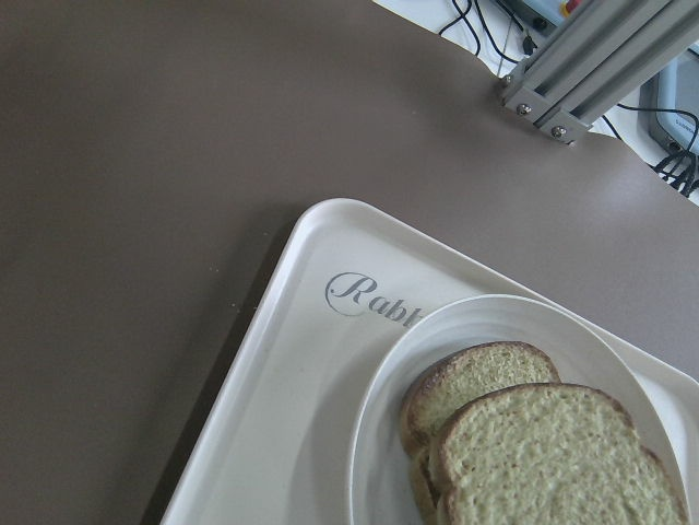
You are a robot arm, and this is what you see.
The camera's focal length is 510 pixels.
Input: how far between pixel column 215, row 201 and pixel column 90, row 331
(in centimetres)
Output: Somewhere around 8.9 cm.
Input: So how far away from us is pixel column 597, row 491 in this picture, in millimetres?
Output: Somewhere near 233 mm.
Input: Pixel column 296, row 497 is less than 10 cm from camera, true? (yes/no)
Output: no
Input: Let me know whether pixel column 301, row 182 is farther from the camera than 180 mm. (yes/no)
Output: yes
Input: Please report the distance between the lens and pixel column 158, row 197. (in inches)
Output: 10.1 in.
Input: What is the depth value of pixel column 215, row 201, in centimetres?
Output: I'd say 26.8 cm.
